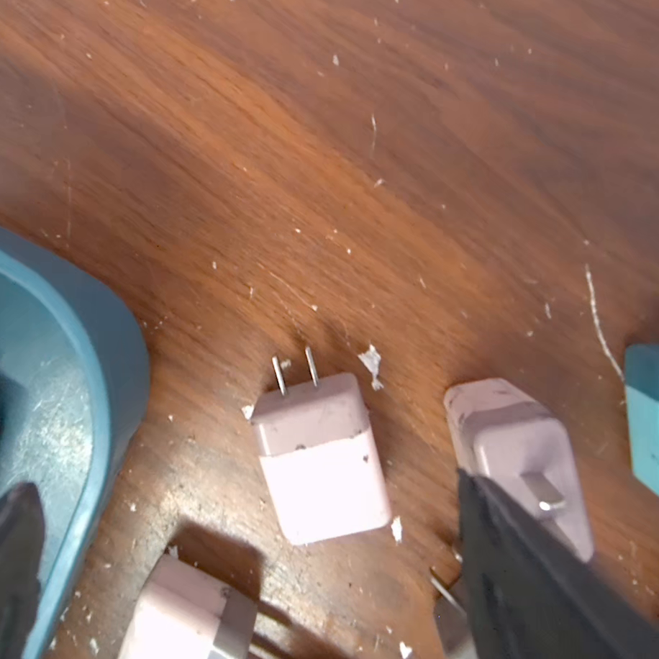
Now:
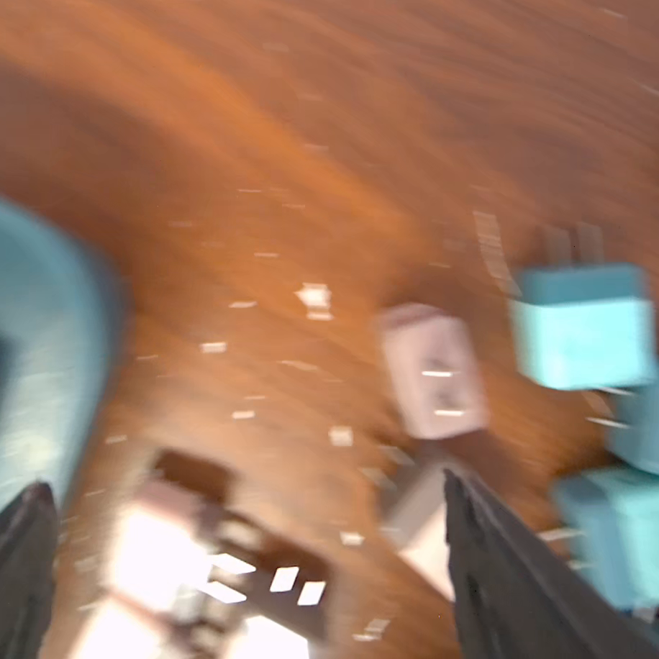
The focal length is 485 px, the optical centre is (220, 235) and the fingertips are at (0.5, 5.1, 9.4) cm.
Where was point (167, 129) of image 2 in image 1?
[203, 154]
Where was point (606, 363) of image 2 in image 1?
out of view
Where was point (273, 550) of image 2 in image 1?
[308, 654]
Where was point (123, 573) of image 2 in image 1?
out of view
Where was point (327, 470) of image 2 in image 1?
[379, 568]
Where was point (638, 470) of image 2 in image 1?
out of view
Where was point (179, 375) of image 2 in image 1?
[207, 440]
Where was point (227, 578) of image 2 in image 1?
out of view
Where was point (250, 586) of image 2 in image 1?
out of view
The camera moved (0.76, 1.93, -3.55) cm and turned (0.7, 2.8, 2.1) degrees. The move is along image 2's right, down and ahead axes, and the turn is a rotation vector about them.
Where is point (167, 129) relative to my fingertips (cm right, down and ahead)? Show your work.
Match in image 1: (203, 154)
Lens distortion: small, but non-square pixels can throw off triangulation
Estimated depth: about 23.8 cm
Right of the camera: about -2.6 cm
Down from the camera: about -4.8 cm
From the fingertips = (right, down, depth) - fingertips = (-2.6, -4.8, 23.8) - (0.5, 5.1, 9.4) = (-3.1, -9.9, 14.4) cm
Would the fingertips close on that exact spot? no
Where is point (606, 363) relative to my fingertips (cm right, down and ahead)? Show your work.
Match in image 1: out of view, so can't triangulate
Estimated depth: about 19.0 cm
Right of the camera: about 15.1 cm
Down from the camera: about 4.7 cm
From the fingertips = (right, down, depth) - fingertips = (15.1, 4.7, 19.0) - (0.5, 5.1, 9.4) = (14.6, -0.4, 9.6) cm
Would the fingertips close on that exact spot? no
